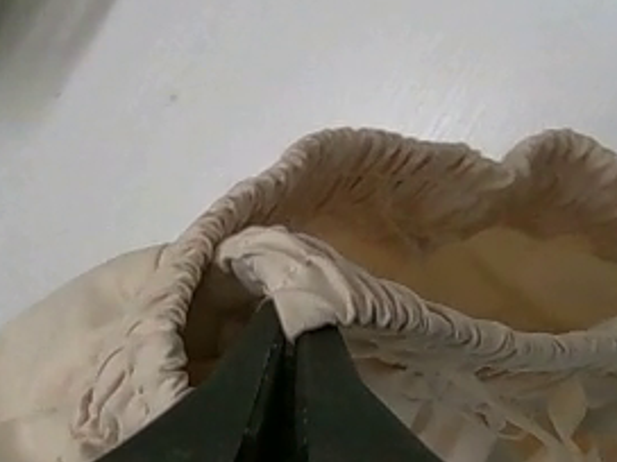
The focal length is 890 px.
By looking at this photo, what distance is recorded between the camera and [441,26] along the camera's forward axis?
0.429m

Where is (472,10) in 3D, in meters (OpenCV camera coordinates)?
(0.079, -0.106, 0.423)

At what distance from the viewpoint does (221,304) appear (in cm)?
15.5

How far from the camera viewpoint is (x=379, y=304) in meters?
0.139

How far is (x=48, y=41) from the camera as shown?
0.530 metres

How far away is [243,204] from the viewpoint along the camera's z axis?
15.5cm

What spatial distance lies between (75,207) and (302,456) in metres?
0.447

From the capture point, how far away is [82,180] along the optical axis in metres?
0.512

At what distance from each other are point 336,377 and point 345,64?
1.162 feet

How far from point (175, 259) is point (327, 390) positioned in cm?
5.4

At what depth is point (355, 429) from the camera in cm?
9.2

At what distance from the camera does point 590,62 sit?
0.398m

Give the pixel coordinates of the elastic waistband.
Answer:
(572, 180)

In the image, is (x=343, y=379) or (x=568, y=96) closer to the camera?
(x=343, y=379)

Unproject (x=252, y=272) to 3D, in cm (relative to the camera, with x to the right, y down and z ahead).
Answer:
(-0.9, 0.7, 14.5)

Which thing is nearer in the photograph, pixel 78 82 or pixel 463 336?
pixel 463 336

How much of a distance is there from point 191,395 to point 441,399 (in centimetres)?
7.3

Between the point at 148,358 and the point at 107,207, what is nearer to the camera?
the point at 148,358
